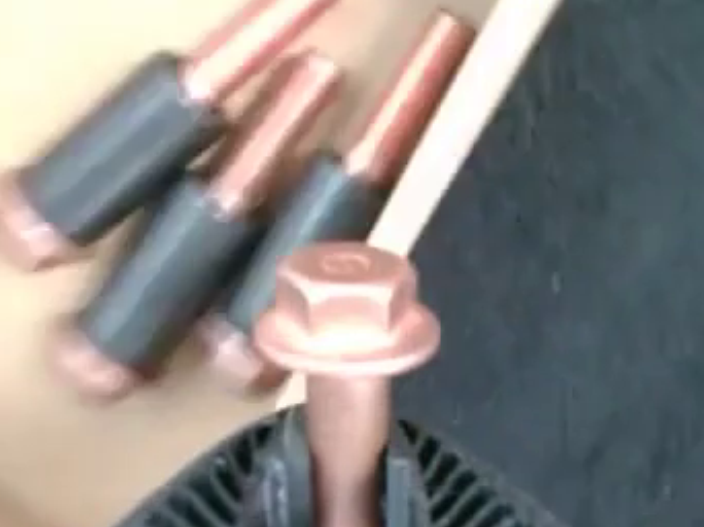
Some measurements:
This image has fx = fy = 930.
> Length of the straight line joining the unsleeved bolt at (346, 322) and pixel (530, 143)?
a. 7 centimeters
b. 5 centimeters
a.
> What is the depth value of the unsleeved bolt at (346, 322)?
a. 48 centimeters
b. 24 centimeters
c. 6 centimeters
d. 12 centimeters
d.
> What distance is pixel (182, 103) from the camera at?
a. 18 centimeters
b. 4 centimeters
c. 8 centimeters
a.
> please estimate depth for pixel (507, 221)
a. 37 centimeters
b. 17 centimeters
b.
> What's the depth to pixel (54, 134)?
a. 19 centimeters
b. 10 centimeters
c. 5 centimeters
a.
